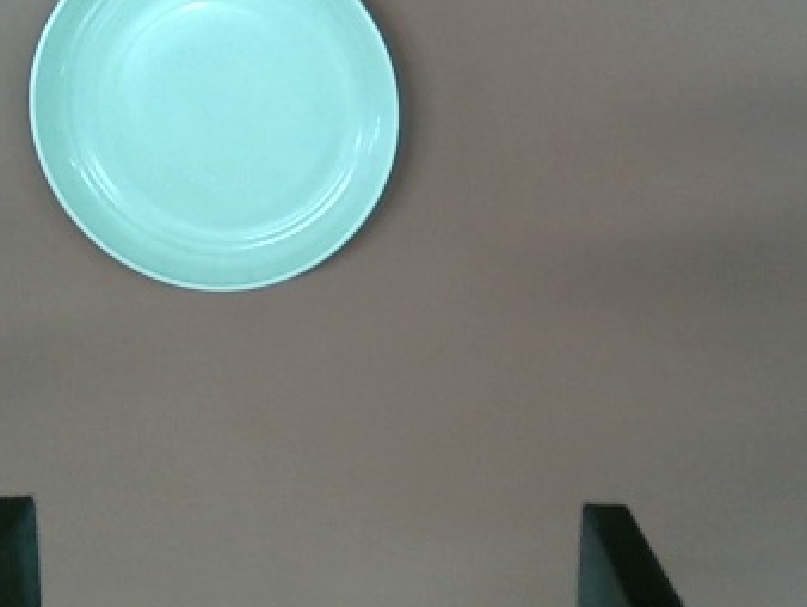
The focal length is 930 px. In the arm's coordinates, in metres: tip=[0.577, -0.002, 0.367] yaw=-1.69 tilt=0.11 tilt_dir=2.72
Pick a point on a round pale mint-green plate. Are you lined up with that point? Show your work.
Round pale mint-green plate: pixel (216, 94)
Going straight down, the gripper lands at: (371, 158)
Offset right in the picture: about -0.087 m
Offset up in the picture: about 0.035 m
Picture right, in the arm's axes = (cos(yaw), sin(yaw)) = (cos(-1.69), sin(-1.69)) = (-0.119, -0.993)
Picture up, in the arm's axes = (-sin(yaw), cos(yaw)) = (0.993, -0.119)
Move = offset right * picture right + offset up * picture up = -0.087 * (-0.119, -0.993) + 0.035 * (0.993, -0.119) = (0.045, 0.082) m
New position = tip + move = (0.577, -0.002) + (0.045, 0.082) = (0.622, 0.080) m
Distance to move = sqrt(0.045^2 + 0.082^2) = 0.094 m
Lined up (within 0.02 m)? 0.094 >= 0.02, so no
